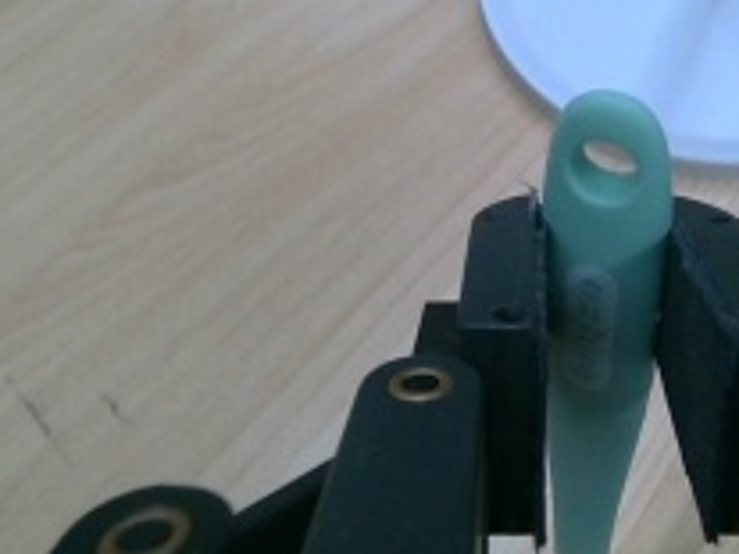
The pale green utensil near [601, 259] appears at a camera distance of 9.3 centimetres.
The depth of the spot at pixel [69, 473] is 29.0 centimetres.
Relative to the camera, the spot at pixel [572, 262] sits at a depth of 9.6 centimetres.
